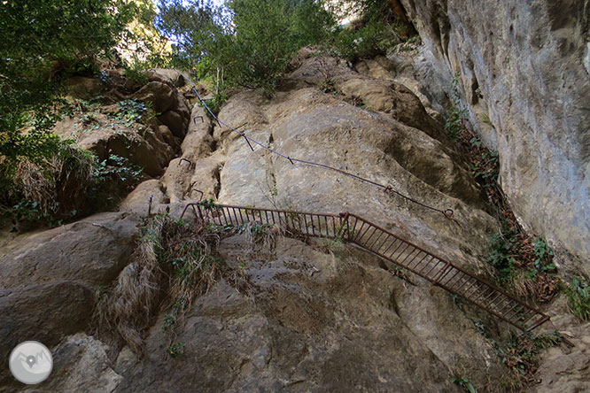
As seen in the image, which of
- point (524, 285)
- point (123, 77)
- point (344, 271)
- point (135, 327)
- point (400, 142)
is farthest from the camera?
point (123, 77)

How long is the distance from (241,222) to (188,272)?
1.51m

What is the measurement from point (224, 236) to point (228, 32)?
317 inches

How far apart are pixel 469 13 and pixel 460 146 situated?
3.92 meters

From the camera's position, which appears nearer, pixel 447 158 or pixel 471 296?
pixel 471 296

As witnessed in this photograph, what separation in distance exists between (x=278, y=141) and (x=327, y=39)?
7.84 meters

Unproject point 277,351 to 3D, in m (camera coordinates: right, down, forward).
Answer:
(-0.20, 1.78, 3.32)

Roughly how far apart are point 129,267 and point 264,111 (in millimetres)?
6801

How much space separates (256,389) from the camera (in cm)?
303

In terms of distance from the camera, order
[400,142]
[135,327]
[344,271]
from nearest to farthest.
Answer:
[135,327] → [344,271] → [400,142]

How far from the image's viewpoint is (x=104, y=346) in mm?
3135

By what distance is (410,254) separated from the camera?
15.5 ft

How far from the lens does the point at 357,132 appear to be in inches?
279

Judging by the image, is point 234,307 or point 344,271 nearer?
point 234,307

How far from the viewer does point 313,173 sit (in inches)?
251

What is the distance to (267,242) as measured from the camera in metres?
4.73

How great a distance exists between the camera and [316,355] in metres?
3.41

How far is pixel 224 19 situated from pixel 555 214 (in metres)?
15.0

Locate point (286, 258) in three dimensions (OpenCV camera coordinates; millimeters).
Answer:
(-131, 958, 4523)

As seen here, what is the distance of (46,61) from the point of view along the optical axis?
4.60 m

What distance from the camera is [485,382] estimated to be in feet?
12.7

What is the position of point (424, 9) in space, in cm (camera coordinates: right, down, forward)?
(401, -578, 897)

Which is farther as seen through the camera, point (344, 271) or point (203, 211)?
point (203, 211)
